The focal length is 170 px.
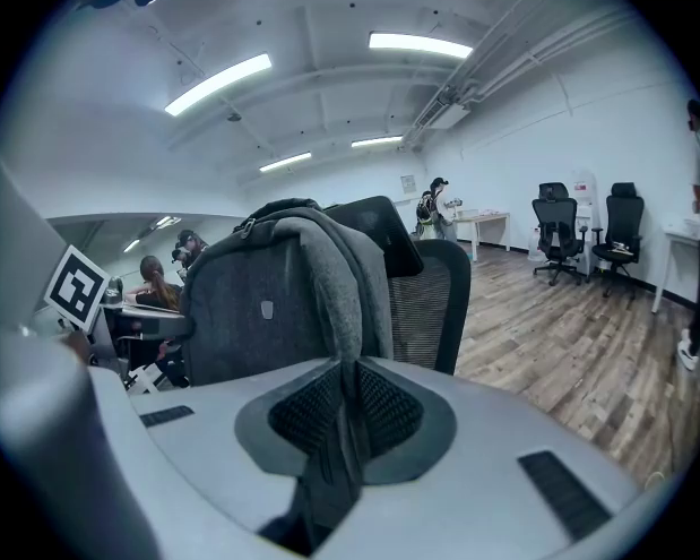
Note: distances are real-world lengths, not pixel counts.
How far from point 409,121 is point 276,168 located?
395.9 cm

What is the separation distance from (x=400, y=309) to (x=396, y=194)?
221.68 inches

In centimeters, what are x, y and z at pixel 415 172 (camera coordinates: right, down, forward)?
(216.6, -352.8, 485.3)

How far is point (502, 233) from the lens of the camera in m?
2.821

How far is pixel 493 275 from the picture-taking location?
2.057 metres

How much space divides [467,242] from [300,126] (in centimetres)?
495.7

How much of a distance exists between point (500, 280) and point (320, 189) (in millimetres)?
5092

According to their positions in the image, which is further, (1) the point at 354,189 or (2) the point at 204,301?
(1) the point at 354,189

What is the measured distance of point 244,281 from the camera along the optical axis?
0.165 meters

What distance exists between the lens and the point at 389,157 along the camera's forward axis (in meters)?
4.715

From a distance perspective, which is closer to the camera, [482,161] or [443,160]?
[482,161]

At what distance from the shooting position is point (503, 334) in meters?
1.109

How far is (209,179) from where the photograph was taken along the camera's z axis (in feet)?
10.154

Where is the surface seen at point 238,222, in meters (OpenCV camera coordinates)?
(-3.445, -1.761, 4.540)

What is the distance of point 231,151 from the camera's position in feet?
9.622

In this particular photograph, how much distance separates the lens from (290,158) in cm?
345.0

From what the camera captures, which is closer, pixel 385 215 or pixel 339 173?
pixel 385 215
